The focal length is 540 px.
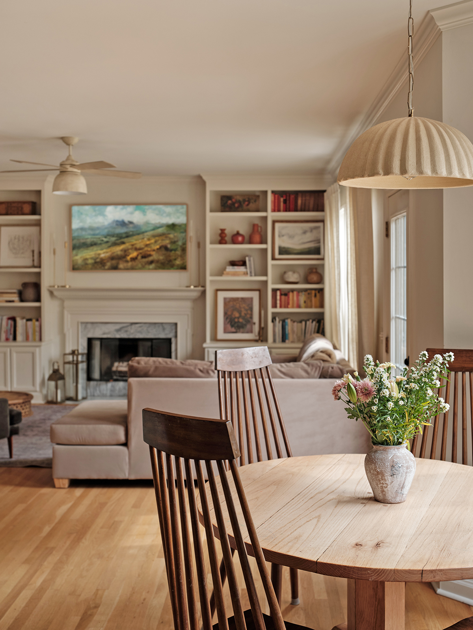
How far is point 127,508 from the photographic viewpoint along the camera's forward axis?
3301 mm

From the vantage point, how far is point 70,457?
361cm

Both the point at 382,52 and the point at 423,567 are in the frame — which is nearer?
the point at 423,567

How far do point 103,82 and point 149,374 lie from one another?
1.90 metres

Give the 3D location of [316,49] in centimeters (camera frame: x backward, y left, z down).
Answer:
(-295, -44, -146)

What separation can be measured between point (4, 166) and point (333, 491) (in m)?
5.60

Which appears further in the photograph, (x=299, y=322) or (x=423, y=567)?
(x=299, y=322)

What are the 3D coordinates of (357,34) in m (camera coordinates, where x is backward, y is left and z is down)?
(-2.76, -0.62, -1.45)

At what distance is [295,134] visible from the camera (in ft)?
15.1

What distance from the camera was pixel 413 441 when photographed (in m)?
2.44

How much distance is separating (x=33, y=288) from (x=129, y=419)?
11.7 ft

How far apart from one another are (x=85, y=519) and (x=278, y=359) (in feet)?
9.41

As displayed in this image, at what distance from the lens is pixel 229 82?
3428mm

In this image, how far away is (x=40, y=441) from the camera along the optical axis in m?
4.71

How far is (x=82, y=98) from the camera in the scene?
3.71 meters

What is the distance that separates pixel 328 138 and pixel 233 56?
6.15 ft

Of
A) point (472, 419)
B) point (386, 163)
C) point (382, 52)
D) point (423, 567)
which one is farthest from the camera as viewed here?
point (382, 52)

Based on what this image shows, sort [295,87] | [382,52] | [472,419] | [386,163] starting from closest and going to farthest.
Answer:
[386,163], [472,419], [382,52], [295,87]

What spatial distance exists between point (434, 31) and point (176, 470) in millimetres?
2510

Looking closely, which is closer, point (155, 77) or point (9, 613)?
point (9, 613)

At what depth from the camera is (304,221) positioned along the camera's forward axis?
649cm

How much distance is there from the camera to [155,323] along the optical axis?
670 cm

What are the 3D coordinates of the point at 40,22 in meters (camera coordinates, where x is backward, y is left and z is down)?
(-2.64, 0.96, -1.44)
